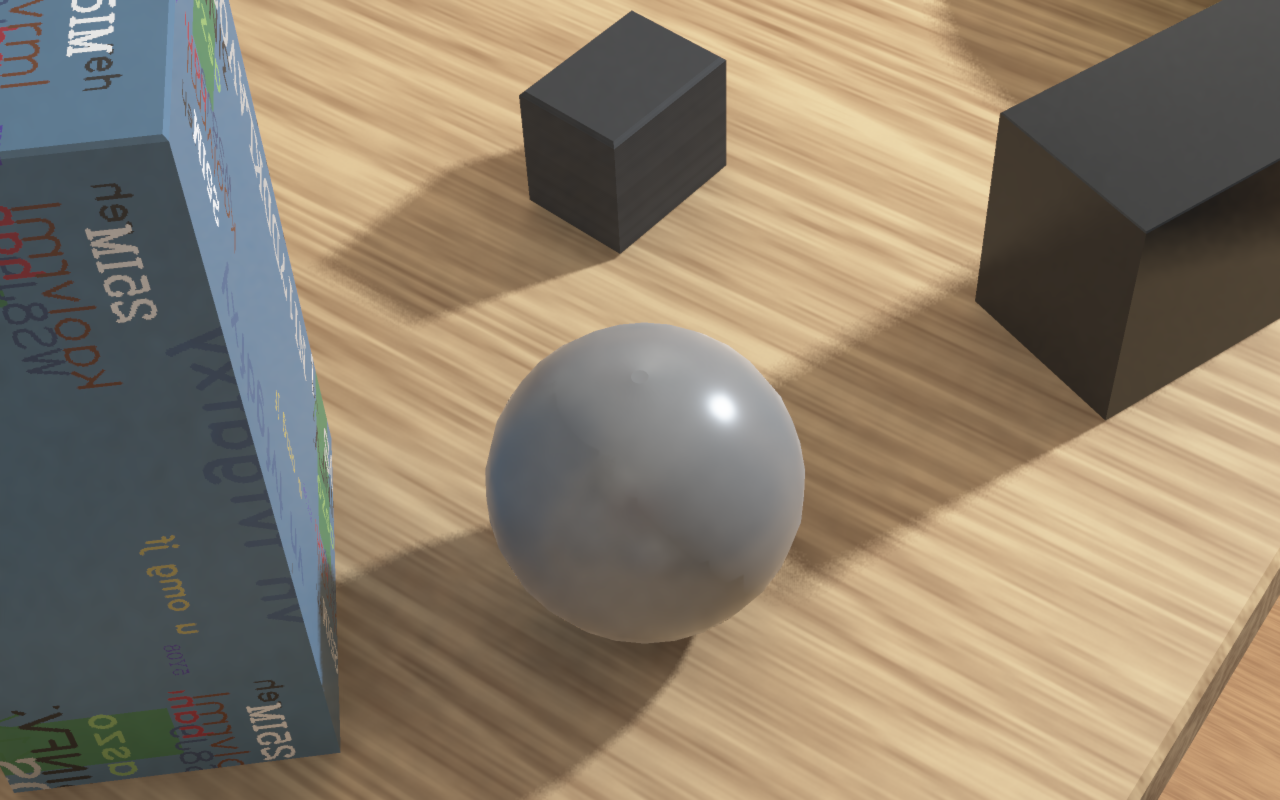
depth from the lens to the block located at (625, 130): 48.9 cm
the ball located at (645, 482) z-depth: 39.1 cm
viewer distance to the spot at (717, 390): 40.1 cm
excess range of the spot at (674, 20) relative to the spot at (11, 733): 17.3 cm
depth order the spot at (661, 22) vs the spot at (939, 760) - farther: The spot at (661, 22)
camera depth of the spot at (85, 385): 32.9 cm
